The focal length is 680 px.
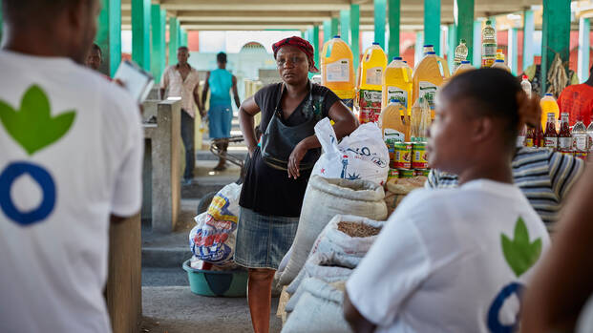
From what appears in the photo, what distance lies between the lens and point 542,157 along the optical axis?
2.20 meters

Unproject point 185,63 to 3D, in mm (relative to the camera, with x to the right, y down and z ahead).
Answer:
(-1797, -1673, 11078)

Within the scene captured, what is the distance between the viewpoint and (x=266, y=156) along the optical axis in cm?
383

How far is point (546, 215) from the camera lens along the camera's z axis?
218 centimetres

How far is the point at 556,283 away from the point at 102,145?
986mm

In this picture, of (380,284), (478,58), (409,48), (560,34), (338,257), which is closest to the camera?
(380,284)

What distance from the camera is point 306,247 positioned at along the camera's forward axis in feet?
10.9

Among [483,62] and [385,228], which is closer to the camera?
[385,228]

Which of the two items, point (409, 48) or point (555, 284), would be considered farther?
point (409, 48)

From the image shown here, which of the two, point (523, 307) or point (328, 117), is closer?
point (523, 307)

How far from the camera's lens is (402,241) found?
4.91ft

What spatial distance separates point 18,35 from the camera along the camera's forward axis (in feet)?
4.94

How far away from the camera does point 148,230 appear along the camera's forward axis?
7.70 m

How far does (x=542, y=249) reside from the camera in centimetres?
160

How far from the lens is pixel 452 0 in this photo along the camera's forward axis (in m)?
18.3

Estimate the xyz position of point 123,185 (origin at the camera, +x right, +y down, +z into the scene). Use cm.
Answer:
(-41, 5, 161)

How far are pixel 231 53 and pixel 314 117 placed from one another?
103 feet

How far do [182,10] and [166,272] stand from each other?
14838mm

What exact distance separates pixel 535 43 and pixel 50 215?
107 feet

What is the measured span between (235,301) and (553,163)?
11.2 feet

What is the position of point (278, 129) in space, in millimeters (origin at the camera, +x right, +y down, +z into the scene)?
(-101, -208, 3814)

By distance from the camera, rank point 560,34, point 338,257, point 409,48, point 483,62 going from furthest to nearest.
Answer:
point 409,48, point 560,34, point 483,62, point 338,257

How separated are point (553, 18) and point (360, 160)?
4.72 metres
